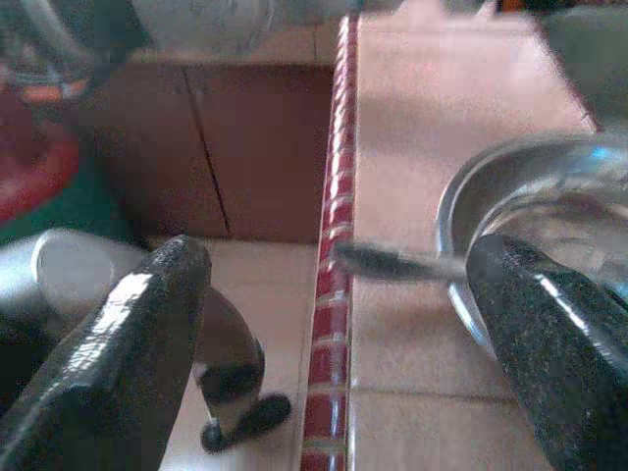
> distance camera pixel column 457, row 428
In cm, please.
13.9 cm
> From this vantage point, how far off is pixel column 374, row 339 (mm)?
161 mm
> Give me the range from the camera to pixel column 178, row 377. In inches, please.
3.0 in
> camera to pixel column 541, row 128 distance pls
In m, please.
0.239 m
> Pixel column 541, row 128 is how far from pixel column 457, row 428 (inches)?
7.4 in
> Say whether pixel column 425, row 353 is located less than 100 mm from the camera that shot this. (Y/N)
N
